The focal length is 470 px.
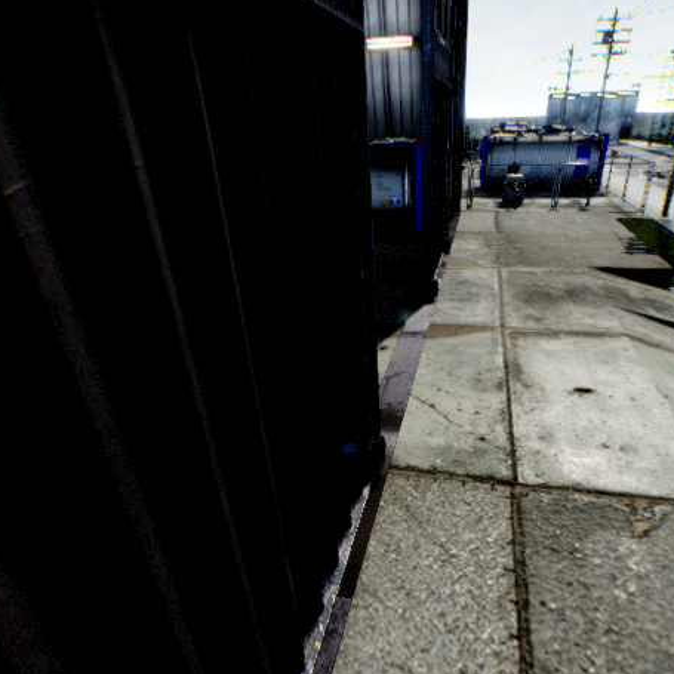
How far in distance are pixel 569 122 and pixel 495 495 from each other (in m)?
75.9

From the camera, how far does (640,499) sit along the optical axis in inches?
186

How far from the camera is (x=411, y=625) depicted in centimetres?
376

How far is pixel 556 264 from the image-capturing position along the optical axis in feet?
41.8

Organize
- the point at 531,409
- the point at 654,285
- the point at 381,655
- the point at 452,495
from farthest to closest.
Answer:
the point at 654,285
the point at 531,409
the point at 452,495
the point at 381,655

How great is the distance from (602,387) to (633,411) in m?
0.69

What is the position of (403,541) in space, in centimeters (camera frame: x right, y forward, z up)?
(69, 457, -207)

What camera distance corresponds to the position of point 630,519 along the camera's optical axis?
4507mm

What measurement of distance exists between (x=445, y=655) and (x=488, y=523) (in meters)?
1.49

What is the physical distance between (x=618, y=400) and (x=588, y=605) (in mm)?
3660

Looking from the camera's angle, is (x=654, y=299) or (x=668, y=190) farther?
(x=668, y=190)

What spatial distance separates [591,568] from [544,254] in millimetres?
11411

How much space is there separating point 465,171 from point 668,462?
125 feet

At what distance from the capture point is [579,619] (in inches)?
142

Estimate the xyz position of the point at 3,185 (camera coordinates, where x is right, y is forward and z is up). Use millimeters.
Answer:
(-761, 1217, 342)

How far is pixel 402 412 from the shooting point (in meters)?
6.61

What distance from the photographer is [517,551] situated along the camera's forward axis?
14.1 ft

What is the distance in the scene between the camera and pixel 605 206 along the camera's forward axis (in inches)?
889

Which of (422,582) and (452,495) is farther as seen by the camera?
(452,495)

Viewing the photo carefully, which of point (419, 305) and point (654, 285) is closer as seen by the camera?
point (419, 305)

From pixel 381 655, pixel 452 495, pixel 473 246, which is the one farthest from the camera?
pixel 473 246

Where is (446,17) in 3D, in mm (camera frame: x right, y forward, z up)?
(2625, 11388, 7355)

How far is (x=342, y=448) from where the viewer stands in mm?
4264
